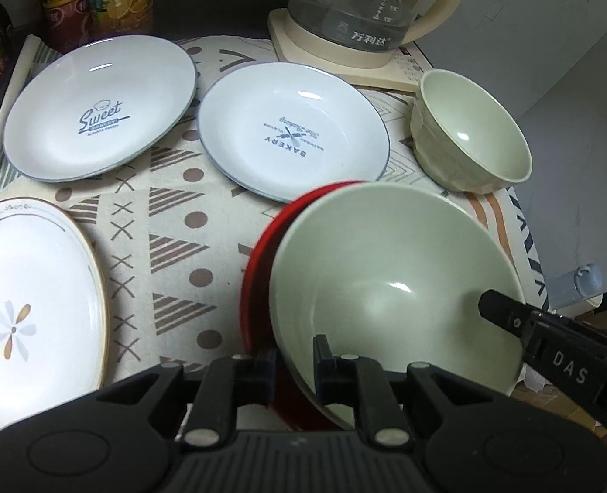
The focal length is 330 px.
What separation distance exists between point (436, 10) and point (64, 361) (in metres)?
0.548

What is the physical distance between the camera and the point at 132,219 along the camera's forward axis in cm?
23.5

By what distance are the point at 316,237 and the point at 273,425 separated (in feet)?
0.448

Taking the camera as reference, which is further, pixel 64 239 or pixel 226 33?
pixel 226 33

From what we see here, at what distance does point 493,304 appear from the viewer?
16.3cm

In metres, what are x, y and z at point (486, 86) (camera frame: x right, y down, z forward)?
(0.459, -0.411, 0.655)

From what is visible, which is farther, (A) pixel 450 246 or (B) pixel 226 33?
(B) pixel 226 33

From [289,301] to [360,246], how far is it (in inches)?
2.50

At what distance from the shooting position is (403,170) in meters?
0.323

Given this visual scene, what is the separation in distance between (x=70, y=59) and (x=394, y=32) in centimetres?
35.7

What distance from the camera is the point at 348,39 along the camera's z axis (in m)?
0.298

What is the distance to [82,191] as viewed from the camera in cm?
23.3

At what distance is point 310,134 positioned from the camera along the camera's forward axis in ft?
1.012

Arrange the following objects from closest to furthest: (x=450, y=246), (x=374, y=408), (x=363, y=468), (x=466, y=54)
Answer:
1. (x=363, y=468)
2. (x=374, y=408)
3. (x=450, y=246)
4. (x=466, y=54)

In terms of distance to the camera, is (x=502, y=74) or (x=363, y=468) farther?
(x=502, y=74)

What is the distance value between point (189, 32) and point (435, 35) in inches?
17.69

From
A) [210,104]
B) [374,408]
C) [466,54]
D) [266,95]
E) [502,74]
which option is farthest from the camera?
[502,74]

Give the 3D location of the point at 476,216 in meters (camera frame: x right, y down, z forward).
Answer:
(0.192, -0.036, 0.324)

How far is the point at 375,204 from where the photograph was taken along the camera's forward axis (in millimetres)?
185

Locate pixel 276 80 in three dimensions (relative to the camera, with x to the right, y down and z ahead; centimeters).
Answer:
(-2.7, -17.1, 30.3)

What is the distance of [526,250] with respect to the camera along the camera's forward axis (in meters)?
0.335

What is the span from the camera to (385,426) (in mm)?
62

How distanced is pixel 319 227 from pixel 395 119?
24.8cm
